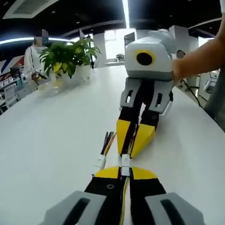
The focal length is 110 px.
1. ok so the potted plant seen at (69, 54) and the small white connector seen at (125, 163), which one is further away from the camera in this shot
The potted plant
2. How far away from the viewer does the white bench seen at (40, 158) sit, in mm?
155 millimeters
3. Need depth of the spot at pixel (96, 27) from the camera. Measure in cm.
414.2 centimeters
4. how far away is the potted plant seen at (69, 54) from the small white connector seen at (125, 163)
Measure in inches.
23.4 inches
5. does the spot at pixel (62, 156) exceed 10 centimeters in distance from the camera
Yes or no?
Yes
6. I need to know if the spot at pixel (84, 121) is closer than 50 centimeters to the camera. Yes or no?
Yes
